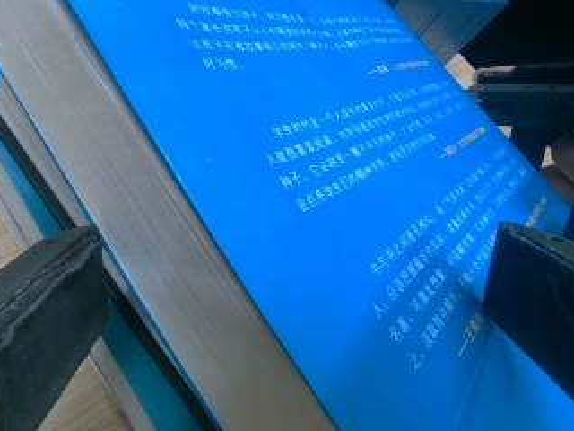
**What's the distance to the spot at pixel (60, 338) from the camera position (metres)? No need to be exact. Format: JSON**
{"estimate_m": 0.07}

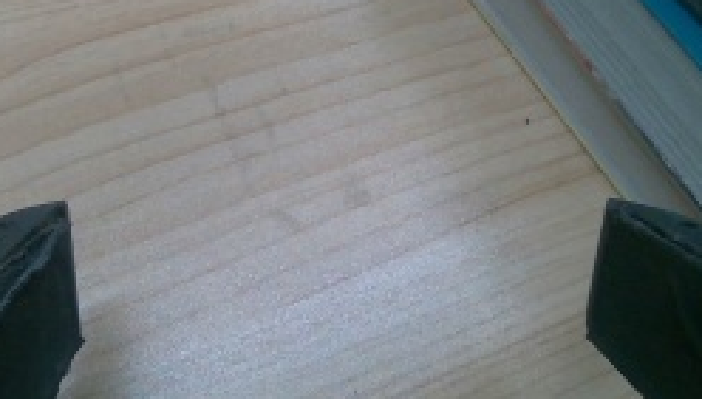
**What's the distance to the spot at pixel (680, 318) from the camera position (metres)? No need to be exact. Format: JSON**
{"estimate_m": 0.08}

